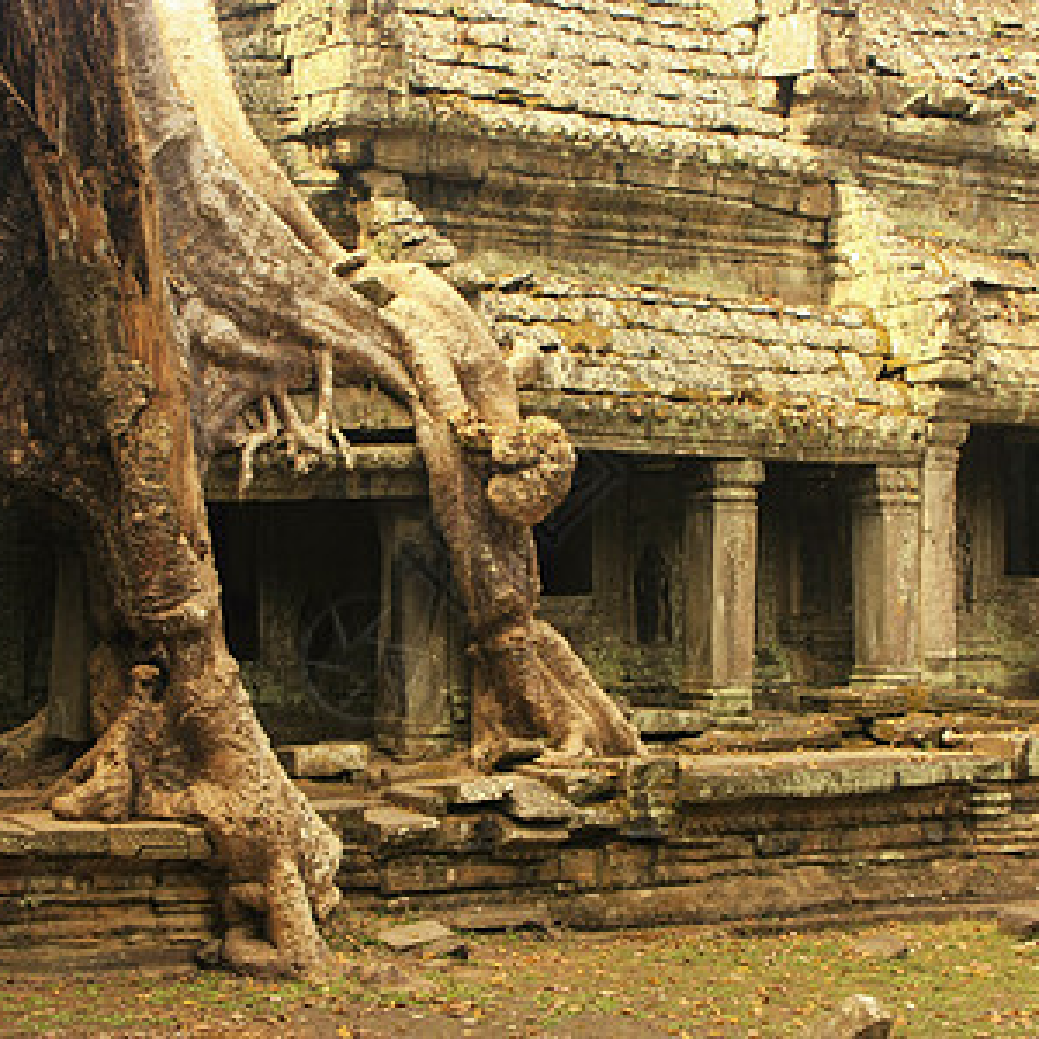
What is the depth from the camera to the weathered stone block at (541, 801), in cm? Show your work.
Opposite edges: (505, 809), (577, 809)
Physical span across the line of sight ≈ 38.3 cm
Apparent span = 577 − 505 = 72 px
Focal length ≈ 2170 px
Depth = focal length × physical span / apparent span = 2170 × 38.3 / 72 = 1154.3 cm
